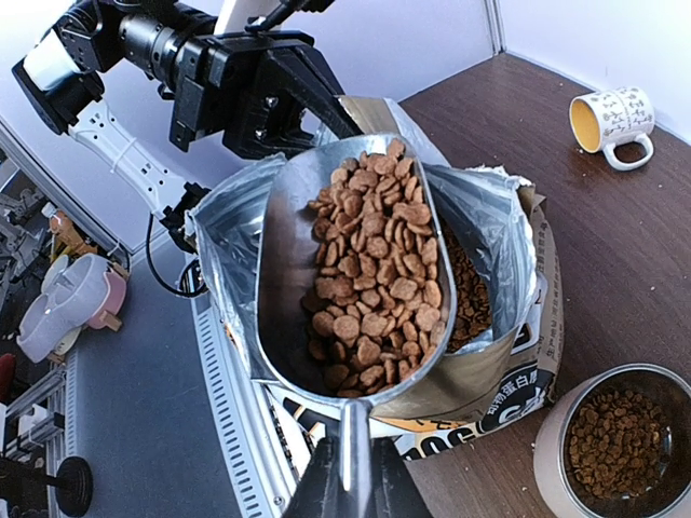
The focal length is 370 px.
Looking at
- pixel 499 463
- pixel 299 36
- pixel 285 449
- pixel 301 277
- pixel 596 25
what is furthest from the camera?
pixel 596 25

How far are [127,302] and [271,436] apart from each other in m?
0.442

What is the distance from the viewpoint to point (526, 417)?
1.026 ft

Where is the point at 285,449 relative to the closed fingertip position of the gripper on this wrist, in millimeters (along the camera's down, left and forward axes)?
(167, 77, 285)

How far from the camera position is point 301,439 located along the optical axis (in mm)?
377

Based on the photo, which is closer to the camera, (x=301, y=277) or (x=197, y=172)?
(x=301, y=277)

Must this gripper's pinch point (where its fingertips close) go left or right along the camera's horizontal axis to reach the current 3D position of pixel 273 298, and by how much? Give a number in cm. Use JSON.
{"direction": "left", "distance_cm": 2.7}

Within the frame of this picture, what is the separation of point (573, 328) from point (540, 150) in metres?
0.301

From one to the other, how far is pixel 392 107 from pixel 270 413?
0.372 metres

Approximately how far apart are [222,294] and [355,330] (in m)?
0.065

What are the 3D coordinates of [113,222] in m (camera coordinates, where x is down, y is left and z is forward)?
(-0.072, 0.508, 0.671)

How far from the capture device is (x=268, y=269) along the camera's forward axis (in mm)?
124

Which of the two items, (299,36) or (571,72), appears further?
(571,72)

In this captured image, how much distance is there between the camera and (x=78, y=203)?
606 mm

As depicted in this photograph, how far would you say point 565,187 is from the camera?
1.483 ft

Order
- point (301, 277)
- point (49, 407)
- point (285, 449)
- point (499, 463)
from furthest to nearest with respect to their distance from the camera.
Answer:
point (49, 407), point (285, 449), point (499, 463), point (301, 277)

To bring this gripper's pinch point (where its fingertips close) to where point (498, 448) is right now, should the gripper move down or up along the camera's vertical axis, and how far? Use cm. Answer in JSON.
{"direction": "down", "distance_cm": 13.3}

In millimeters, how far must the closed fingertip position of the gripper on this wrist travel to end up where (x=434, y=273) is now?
58

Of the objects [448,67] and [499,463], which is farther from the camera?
[448,67]

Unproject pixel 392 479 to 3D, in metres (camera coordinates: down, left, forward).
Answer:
(0.047, -0.009, 0.068)

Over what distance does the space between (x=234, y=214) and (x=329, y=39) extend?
1.950 ft

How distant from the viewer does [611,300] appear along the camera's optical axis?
34.2 centimetres

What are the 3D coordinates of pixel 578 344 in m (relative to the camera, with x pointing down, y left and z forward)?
(0.094, -0.243, 0.332)

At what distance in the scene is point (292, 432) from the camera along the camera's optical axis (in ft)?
1.267

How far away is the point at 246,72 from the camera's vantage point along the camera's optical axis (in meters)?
0.162

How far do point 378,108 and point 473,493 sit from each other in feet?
1.111

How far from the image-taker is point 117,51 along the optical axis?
0.202m
